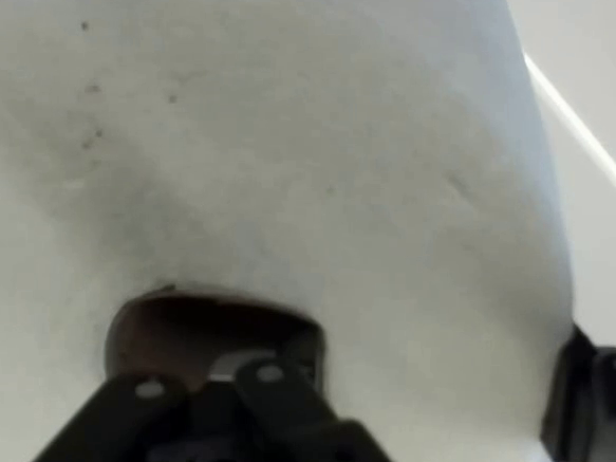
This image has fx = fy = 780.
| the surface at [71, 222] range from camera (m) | 0.14 |
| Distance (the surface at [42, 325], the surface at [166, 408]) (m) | 0.04 |
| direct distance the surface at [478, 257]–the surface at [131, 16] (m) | 0.07 |
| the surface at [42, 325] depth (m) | 0.14 |
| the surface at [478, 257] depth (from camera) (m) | 0.13 |
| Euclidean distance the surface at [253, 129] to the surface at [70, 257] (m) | 0.04 |
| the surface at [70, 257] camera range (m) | 0.14 |
